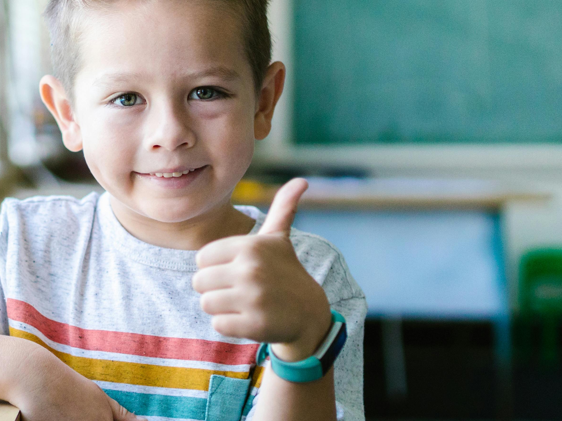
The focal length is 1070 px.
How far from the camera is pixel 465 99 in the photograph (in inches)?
202

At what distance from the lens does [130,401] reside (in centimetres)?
95

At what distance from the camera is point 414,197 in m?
3.68

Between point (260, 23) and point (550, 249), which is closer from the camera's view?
point (260, 23)

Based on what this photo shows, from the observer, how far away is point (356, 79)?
16.7ft

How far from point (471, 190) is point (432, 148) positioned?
1.24 m

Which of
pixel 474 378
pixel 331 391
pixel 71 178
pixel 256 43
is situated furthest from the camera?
pixel 474 378

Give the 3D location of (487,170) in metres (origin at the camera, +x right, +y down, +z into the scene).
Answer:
(0.95, -0.19, 5.15)

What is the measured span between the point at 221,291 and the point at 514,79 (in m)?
4.55

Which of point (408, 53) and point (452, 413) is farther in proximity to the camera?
point (408, 53)

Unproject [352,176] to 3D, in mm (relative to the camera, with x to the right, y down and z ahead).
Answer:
(300, -146, 4658)

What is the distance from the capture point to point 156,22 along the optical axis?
37.1 inches

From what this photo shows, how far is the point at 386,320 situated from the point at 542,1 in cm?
165

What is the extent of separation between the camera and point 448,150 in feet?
16.8

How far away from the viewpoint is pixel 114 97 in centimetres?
95

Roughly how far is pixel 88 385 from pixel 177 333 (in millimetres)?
105

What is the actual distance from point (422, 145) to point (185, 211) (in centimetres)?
424

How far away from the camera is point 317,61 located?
5.06 meters

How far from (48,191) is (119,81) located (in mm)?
2397

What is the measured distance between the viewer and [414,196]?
3686 mm

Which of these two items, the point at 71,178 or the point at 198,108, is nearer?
the point at 198,108

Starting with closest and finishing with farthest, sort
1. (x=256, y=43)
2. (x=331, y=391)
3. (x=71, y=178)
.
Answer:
(x=331, y=391) < (x=256, y=43) < (x=71, y=178)

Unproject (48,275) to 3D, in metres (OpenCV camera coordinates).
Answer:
(-0.22, 0.06, 1.00)
